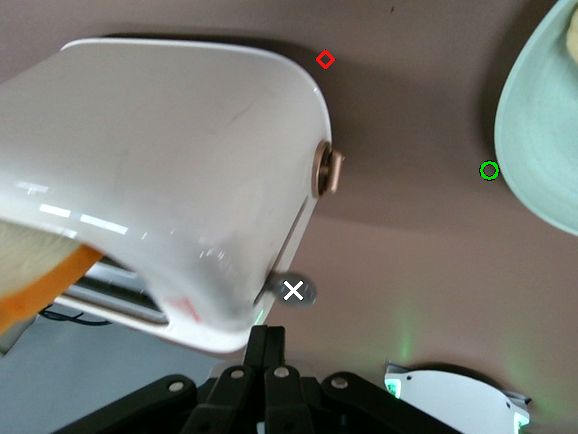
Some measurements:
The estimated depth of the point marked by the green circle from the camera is 243 millimetres.
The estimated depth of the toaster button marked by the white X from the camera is 170 millimetres.
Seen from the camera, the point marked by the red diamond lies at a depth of 225 millimetres.
